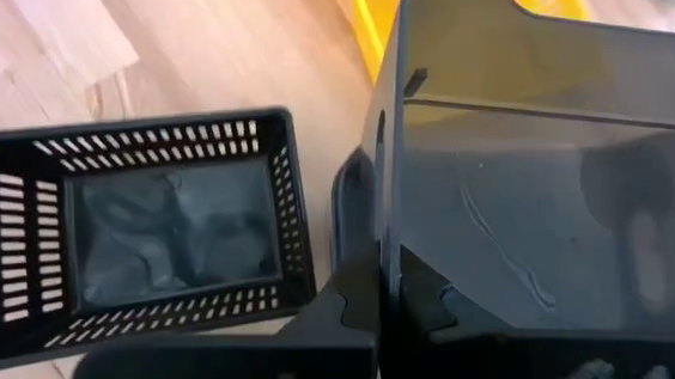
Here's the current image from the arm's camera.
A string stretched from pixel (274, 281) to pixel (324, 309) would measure 188 mm.
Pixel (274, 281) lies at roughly 245 mm from the camera.
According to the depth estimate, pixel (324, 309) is 65 mm from the camera.
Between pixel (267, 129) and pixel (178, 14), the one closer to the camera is pixel (267, 129).
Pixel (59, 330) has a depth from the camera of 209 mm.
